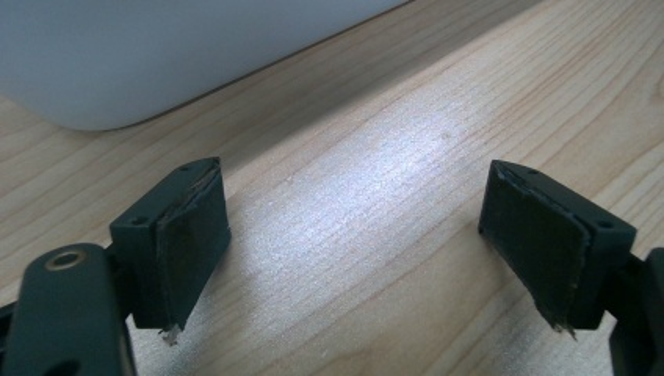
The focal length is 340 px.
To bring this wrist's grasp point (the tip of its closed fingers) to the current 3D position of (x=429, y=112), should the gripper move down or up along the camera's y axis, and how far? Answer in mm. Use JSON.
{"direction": "up", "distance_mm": 23}

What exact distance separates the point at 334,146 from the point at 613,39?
129mm

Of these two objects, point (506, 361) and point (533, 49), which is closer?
point (506, 361)

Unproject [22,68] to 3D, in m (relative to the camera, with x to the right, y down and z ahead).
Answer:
(-0.078, -0.030, 0.085)

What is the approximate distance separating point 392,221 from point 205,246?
0.182 feet

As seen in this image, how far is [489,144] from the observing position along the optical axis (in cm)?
11.9

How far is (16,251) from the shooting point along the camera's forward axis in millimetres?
100

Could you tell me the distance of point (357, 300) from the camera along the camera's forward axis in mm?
97

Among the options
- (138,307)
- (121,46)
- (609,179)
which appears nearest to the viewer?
(138,307)

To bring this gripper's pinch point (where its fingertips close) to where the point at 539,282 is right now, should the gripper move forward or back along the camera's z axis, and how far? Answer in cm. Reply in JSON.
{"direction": "back", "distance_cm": 3.9}

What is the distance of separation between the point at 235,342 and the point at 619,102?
159mm

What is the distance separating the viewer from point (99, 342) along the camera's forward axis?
4.7 centimetres

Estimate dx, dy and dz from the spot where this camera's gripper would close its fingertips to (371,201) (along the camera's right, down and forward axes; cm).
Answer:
(0.8, 0.9, 0.2)

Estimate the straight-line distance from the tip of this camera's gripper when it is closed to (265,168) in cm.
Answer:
2.7

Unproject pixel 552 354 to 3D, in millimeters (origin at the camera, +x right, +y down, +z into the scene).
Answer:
(60, 45, 92)

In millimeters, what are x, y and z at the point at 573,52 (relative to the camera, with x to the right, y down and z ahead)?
(99, -56, 139)

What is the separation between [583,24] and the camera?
0.14 meters

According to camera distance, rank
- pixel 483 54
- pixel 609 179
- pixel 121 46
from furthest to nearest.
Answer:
pixel 483 54 → pixel 609 179 → pixel 121 46

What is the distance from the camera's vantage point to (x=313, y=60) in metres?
0.13

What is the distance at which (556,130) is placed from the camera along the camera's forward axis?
0.12 meters

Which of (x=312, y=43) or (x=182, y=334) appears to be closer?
(x=182, y=334)

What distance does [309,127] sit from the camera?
0.12 m

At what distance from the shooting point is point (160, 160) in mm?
113

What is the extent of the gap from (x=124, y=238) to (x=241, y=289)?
4.2 cm

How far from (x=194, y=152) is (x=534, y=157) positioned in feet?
0.38

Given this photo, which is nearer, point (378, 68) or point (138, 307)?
point (138, 307)

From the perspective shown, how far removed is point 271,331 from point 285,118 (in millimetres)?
70
